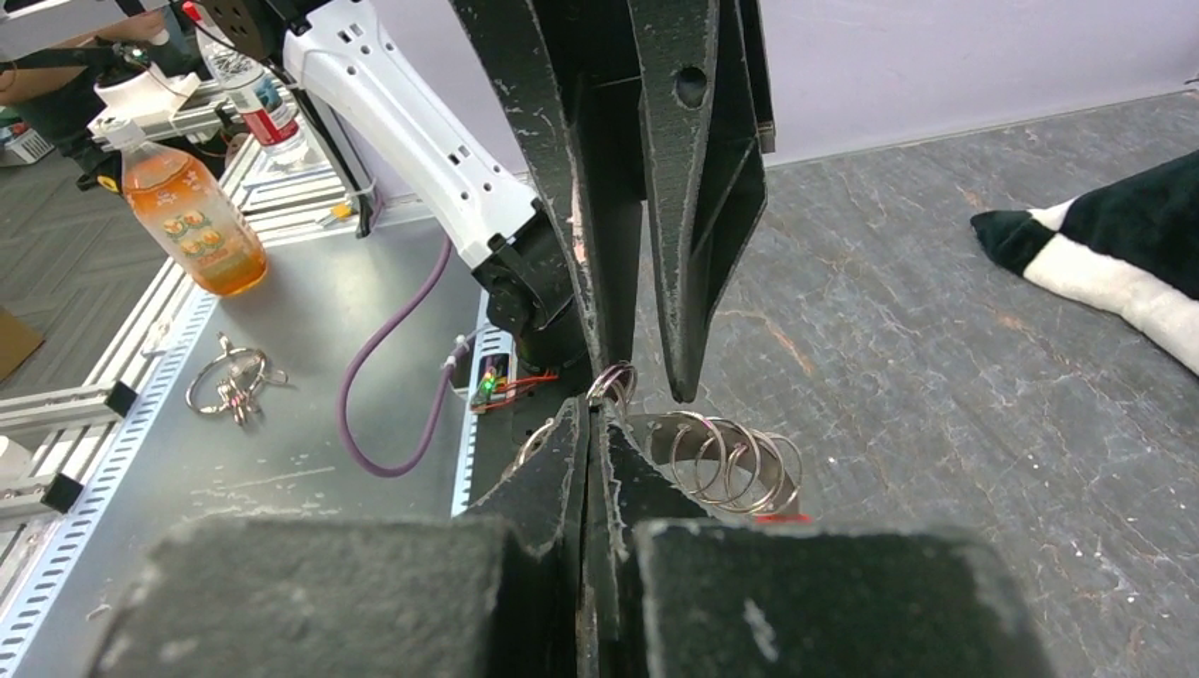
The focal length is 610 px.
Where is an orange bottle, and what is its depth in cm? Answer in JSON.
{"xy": [185, 211], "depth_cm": 63.6}
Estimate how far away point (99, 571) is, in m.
0.503
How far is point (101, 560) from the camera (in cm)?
51.0
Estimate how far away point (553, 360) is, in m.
0.526
